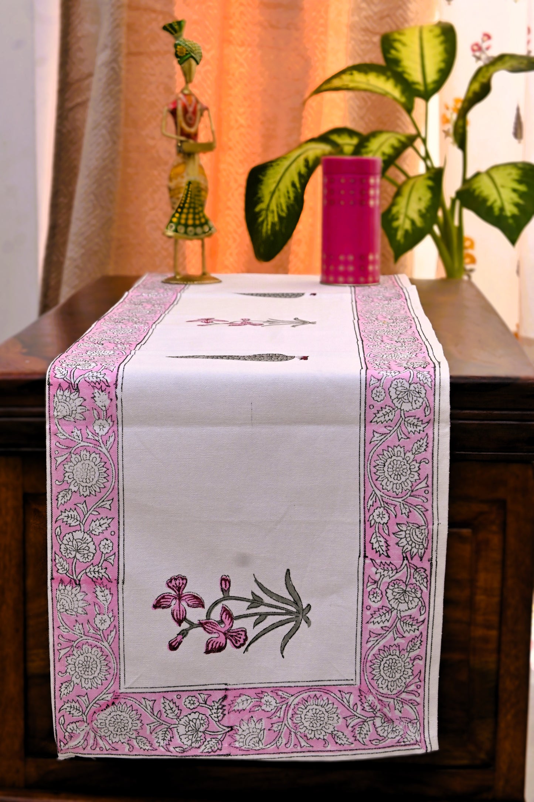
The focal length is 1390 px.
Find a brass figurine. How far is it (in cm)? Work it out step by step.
Location: (188, 159)
Opposite edges: (183, 19), (190, 282)
Size in the image = sqrt((190 - 183)^2 + (282 - 19)^2) = 263 px
True size ≈ 33.3 cm
Depth = focal length * true size / size in the image = 1390 * 33.3 / 263 = 176.0 cm
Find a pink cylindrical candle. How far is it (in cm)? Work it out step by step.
Location: (350, 220)
Opposite edges: (350, 282), (351, 155)
Size in the image = sqrt((351 - 350)^2 + (282 - 155)^2) = 127 px
True size ≈ 16.1 cm
Depth = focal length * true size / size in the image = 1390 * 16.1 / 127 = 176.2 cm
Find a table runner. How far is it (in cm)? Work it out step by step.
Location: (247, 523)
Opposite edges: (223, 755), (275, 278)
Size in the image = sqrt((275 - 223)^2 + (755 - 278)^2) = 480 px
True size ≈ 45.6 cm
Depth = focal length * true size / size in the image = 1390 * 45.6 / 480 = 132.1 cm
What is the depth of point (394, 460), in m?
1.31
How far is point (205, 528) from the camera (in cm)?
131.9
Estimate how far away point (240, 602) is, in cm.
132.7
